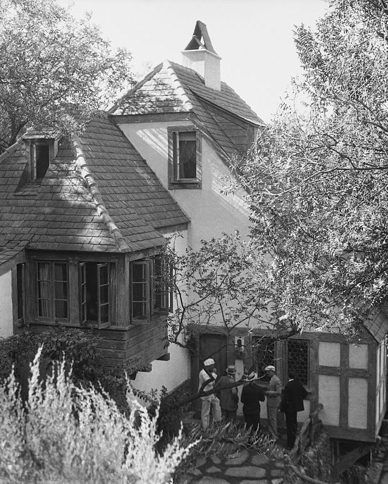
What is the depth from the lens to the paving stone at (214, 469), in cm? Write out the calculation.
Opposite edges: (206, 469), (221, 469)
Physical size parallel to the image plane: about 28.3 cm
Apparent size = 221 - 206 = 15 px
Focal length: about 630 px
Distance from the camera = focal length * physical size / apparent size = 630 * 28.3 / 15 = 1188.6 cm
